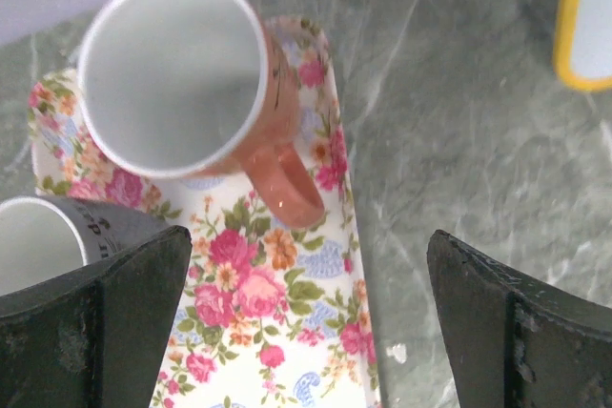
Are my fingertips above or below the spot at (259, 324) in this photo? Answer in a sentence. The fingertips appear above the spot at (259, 324) in the photo.
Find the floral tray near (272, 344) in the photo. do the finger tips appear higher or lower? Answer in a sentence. In the photo, the finger tips appear higher than the floral tray near (272, 344).
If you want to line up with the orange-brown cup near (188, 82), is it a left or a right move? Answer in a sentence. Relative to the end effector, the orange-brown cup near (188, 82) falls on the left.
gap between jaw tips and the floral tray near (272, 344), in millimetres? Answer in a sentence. The distance separating the floral tray near (272, 344) from the fingertips is 135 mm.
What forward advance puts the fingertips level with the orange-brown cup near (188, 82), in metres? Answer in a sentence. The forward offset of the orange-brown cup near (188, 82) from the gripper's fingertips along the gripper's axis is 0.091 m.
